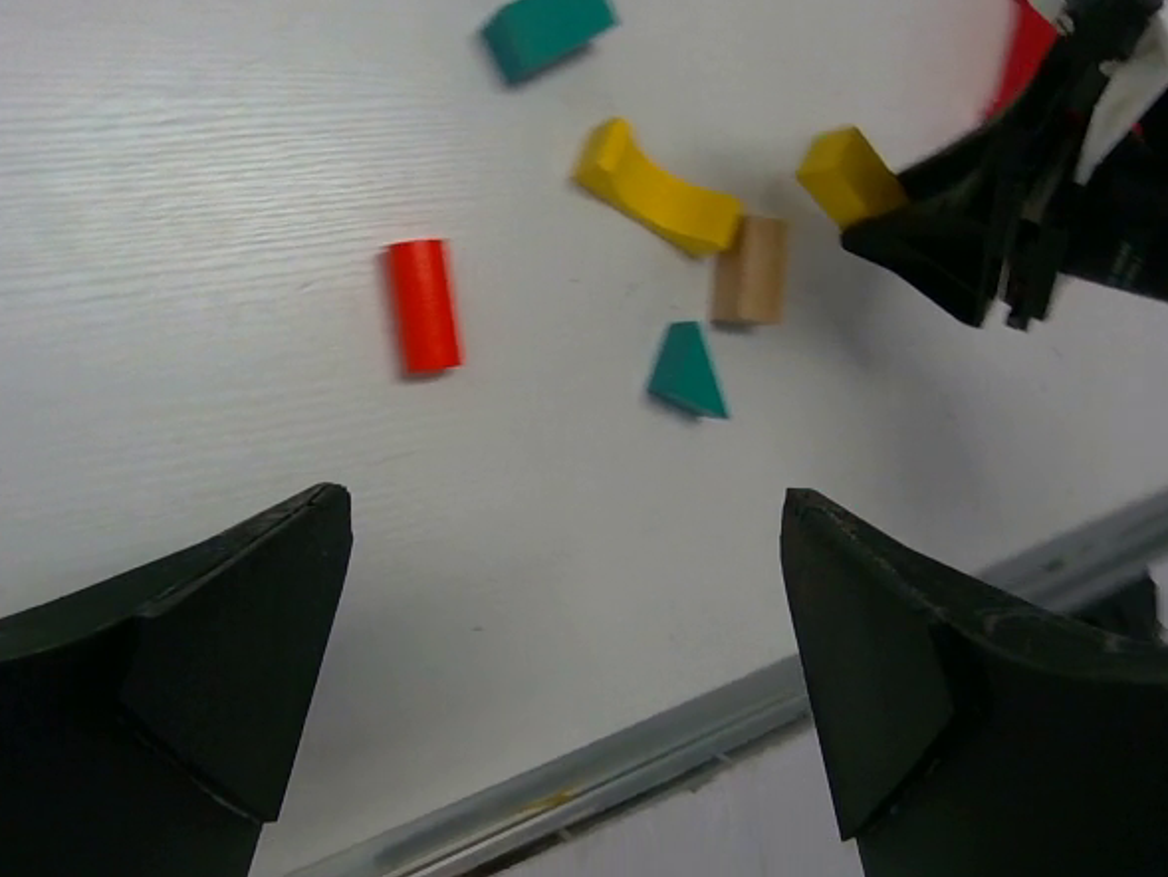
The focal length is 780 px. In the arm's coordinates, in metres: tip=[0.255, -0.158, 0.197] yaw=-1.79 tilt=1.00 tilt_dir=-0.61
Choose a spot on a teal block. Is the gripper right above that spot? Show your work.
Teal block: at (546, 26)
Where the gripper would land: (342, 458)
Error right in the picture ≈ 0.071 m
Error up in the picture ≈ 0.175 m
Picture right, in the arm's axes = (cos(yaw), sin(yaw)) = (cos(-1.79), sin(-1.79)) = (-0.217, -0.976)
Picture up, in the arm's axes = (-sin(yaw), cos(yaw)) = (0.976, -0.217)
Move = error right × picture right + error up × picture up = 0.071 × (-0.217, -0.976) + 0.175 × (0.976, -0.217) = (0.155, -0.107) m
Goal = tip + move = (0.255, -0.158) + (0.155, -0.107) = (0.410, -0.265) m
Distance to move = √(0.155² + (-0.107)²) = 0.188 m
Lined up (within 0.02 m)? 0.188 ≥ 0.02, so no
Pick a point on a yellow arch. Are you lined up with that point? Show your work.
Yellow arch: at (699, 219)
Where the gripper would land: (342, 458)
Error right in the picture ≈ 0.154 m
Error up in the picture ≈ 0.109 m
Picture right, in the arm's axes = (cos(yaw), sin(yaw)) = (cos(-1.79), sin(-1.79)) = (-0.217, -0.976)
Picture up, in the arm's axes = (-sin(yaw), cos(yaw)) = (0.976, -0.217)
Move = error right × picture right + error up × picture up = 0.154 × (-0.217, -0.976) + 0.109 × (0.976, -0.217) = (0.073, -0.174) m
Goal = tip + move = (0.255, -0.158) + (0.073, -0.174) = (0.328, -0.332) m
Distance to move = √(0.073² + (-0.174)²) = 0.189 m
Lined up (within 0.02 m)? 0.189 ≥ 0.02, so no
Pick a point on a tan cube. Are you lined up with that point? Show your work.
Tan cube: at (752, 268)
Where the gripper would land: (342, 458)
Error right in the picture ≈ 0.181 m
Error up in the picture ≈ 0.088 m
Picture right, in the arm's axes = (cos(yaw), sin(yaw)) = (cos(-1.79), sin(-1.79)) = (-0.217, -0.976)
Picture up, in the arm's axes = (-sin(yaw), cos(yaw)) = (0.976, -0.217)
Move = error right × picture right + error up × picture up = 0.181 × (-0.217, -0.976) + 0.088 × (0.976, -0.217) = (0.047, -0.196) m
Goal = tip + move = (0.255, -0.158) + (0.047, -0.196) = (0.302, -0.354) m
Distance to move = √(0.047² + (-0.196)²) = 0.202 m
Lined up (within 0.02 m)? 0.202 ≥ 0.02, so no
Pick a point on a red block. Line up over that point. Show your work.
Red block: at (417, 260)
Where the gripper would land: (342, 458)
Error right in the picture ≈ 0.023 m
Error up in the picture ≈ 0.077 m
Picture right, in the arm's axes = (cos(yaw), sin(yaw)) = (cos(-1.79), sin(-1.79)) = (-0.217, -0.976)
Picture up, in the arm's axes = (-sin(yaw), cos(yaw)) = (0.976, -0.217)
Move = error right × picture right + error up × picture up = 0.023 × (-0.217, -0.976) + 0.077 × (0.976, -0.217) = (0.070, -0.039) m
Goal = tip + move = (0.255, -0.158) + (0.070, -0.039) = (0.325, -0.197) m
Distance to move = √(0.070² + (-0.039)²) = 0.080 m
Lined up before moving (within 0.02 m)? 0.080 ≥ 0.02, so no
